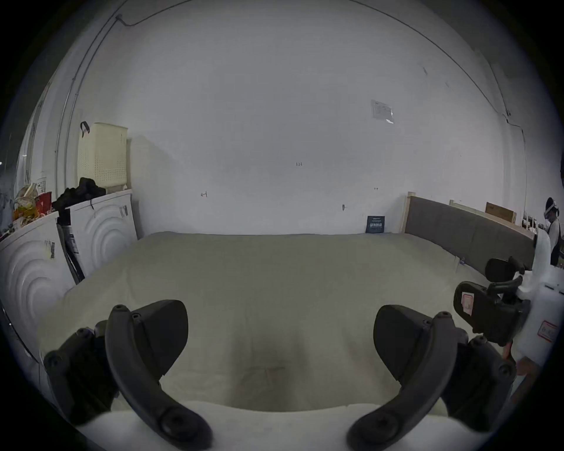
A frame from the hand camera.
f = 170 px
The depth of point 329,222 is 45.8 inches.
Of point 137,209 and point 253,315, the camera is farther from point 137,209.
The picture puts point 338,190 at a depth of 43.5 inches.
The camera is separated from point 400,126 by 38.3 inches.
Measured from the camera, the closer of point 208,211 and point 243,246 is point 243,246.
